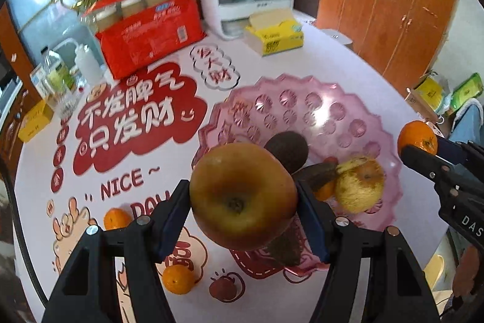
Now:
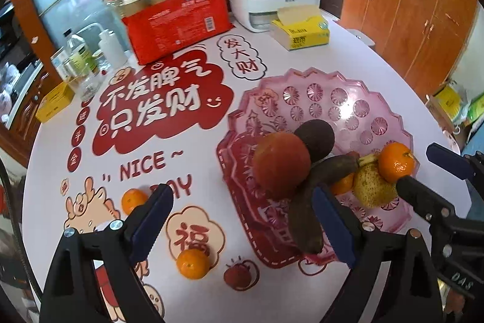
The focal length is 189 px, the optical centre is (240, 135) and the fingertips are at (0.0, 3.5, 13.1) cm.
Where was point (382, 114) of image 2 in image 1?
[360, 115]
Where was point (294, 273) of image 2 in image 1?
[279, 282]
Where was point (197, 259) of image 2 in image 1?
[182, 274]
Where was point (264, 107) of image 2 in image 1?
[236, 118]
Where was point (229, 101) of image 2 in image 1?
[203, 113]
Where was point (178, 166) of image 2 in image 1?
[155, 182]
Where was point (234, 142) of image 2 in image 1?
[207, 155]
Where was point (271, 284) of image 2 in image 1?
[257, 294]
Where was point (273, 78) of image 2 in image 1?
[245, 87]
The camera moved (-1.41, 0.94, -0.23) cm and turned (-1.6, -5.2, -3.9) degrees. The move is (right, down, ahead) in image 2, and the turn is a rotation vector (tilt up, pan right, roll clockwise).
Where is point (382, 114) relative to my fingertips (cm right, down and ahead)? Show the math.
Match in image 1: (360, 115)
Lens distortion: too large to triangulate
Depth by eye ≈ 23.6 cm
Right of the camera ≈ 22.6 cm
Down from the camera ≈ -3.4 cm
Offset = (right, down, depth) − fingertips = (22.6, -3.4, 23.6) − (0.0, 3.5, 13.1) = (22.6, -6.9, 10.5) cm
If I closed now, would that point be between the fingertips? no
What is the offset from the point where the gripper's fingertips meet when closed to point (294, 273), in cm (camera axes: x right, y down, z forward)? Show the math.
Match in image 1: (279, 282)
Lens distortion: too large to triangulate
Depth by eye ≈ 18.3 cm
Right of the camera ≈ 6.8 cm
Down from the camera ≈ 17.3 cm
Offset = (right, down, depth) − fingertips = (6.8, 17.3, 18.3) − (0.0, 3.5, 13.1) = (6.8, 13.8, 5.2) cm
If I closed now, would that point be between the fingertips? no
